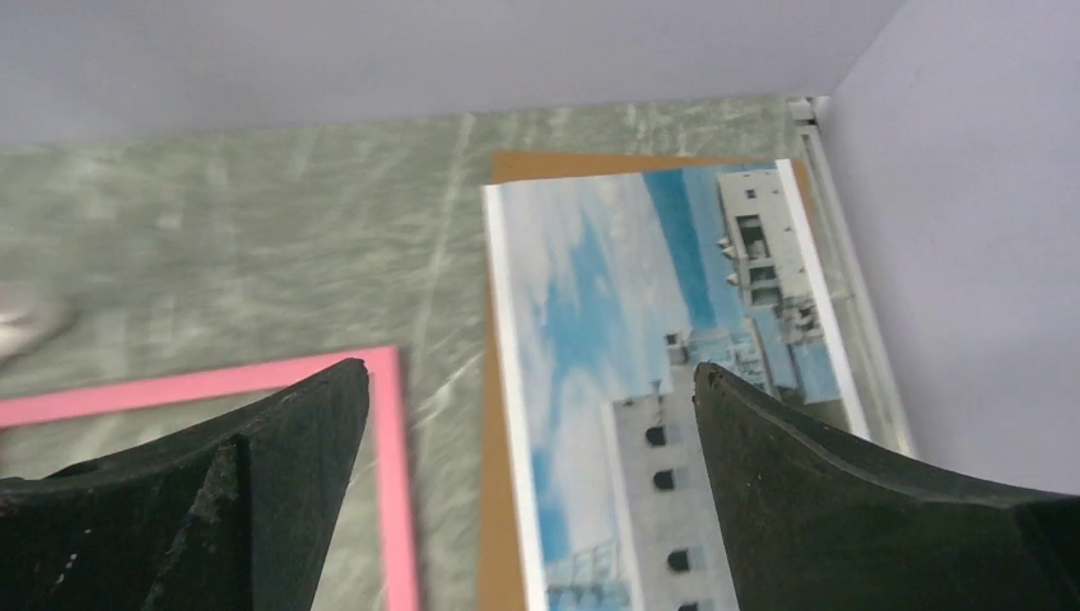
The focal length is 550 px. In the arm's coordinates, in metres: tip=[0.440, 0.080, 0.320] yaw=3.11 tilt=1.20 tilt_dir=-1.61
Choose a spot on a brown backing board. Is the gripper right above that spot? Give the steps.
Brown backing board: pixel (518, 164)
Where the gripper would land: (534, 450)
Error right in the picture ~ -0.018 m
Error up in the picture ~ 0.264 m
Picture right, in the arm's axes = (cos(yaw), sin(yaw)) = (cos(3.11), sin(3.11)) = (-1.000, 0.032)
Picture up, in the arm's axes = (-sin(yaw), cos(yaw)) = (-0.032, -1.000)
Move = error right * picture right + error up * picture up = -0.018 * (-1.000, 0.032) + 0.264 * (-0.032, -1.000) = (0.010, -0.265) m
Target = tip + move = (0.440, 0.080) + (0.010, -0.265) = (0.450, -0.185) m
Length of the move = sqrt(0.010**2 + (-0.265)**2) = 0.265 m
Lined up (within 0.02 m)? 0.265 >= 0.02, so no
